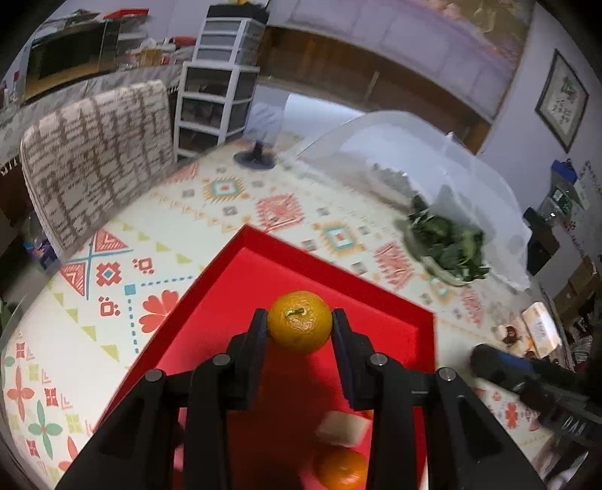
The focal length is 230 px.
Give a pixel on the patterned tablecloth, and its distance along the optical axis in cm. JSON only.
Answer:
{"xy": [113, 302], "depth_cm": 15.8}

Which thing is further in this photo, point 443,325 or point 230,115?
point 230,115

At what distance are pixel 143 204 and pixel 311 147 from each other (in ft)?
1.03

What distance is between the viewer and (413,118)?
1.350 feet

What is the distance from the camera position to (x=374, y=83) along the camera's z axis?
1.07 metres

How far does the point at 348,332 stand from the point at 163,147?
615 mm

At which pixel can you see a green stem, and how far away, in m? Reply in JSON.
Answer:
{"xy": [295, 312], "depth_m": 0.102}

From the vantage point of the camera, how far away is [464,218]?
387mm

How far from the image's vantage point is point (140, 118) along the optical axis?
356 mm

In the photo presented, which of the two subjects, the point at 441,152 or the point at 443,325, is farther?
the point at 441,152

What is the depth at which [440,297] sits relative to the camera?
301 mm

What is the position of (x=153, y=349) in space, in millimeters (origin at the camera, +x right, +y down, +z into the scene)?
(-104, 67, 130)

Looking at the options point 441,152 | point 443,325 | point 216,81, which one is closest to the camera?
point 443,325

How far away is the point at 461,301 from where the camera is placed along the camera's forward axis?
1.026 ft

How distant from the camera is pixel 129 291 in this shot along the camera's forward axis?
0.17 m

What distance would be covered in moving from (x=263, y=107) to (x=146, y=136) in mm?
300

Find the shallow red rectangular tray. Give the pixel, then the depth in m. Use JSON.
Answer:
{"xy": [338, 271], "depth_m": 0.229}

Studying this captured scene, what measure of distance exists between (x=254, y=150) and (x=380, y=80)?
3.971ft

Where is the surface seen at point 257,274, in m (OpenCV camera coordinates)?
(-0.043, 0.020, 0.231)

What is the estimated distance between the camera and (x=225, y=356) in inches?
3.01
